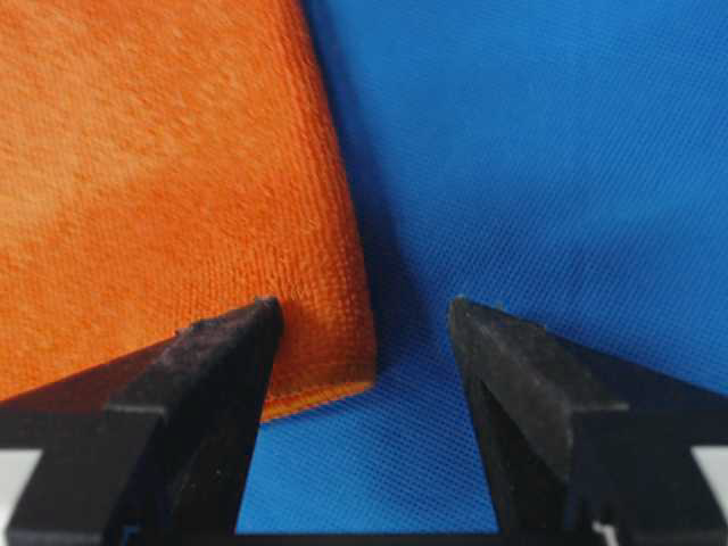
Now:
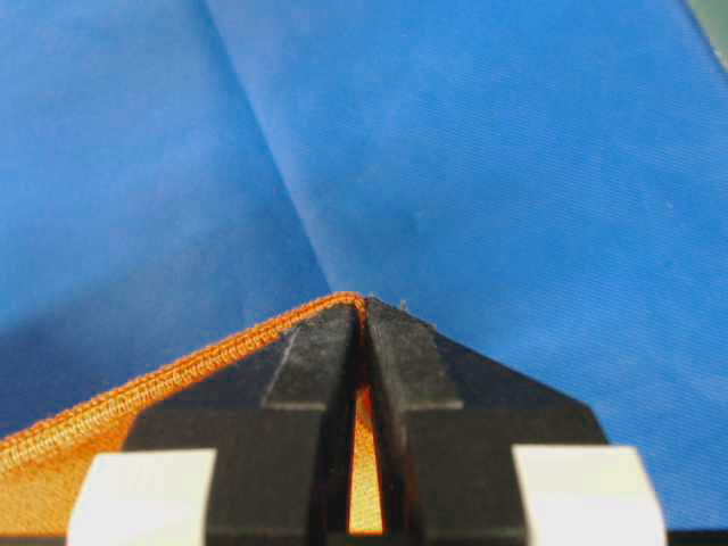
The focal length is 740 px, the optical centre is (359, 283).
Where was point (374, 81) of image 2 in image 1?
out of view
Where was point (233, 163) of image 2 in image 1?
out of view
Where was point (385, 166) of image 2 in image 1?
out of view
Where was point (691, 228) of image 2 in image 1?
out of view
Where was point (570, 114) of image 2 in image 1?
out of view
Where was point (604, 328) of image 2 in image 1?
out of view
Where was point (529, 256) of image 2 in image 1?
out of view
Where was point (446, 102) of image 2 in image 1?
out of view
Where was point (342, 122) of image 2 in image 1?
out of view
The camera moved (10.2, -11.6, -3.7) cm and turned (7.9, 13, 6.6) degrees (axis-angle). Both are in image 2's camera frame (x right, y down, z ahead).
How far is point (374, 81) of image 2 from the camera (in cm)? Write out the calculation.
In image 1: out of view, so can't triangulate
Estimated depth ≈ 29.2 cm
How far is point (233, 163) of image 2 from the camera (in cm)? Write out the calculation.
In image 1: out of view, so can't triangulate
Estimated depth ≈ 28.0 cm
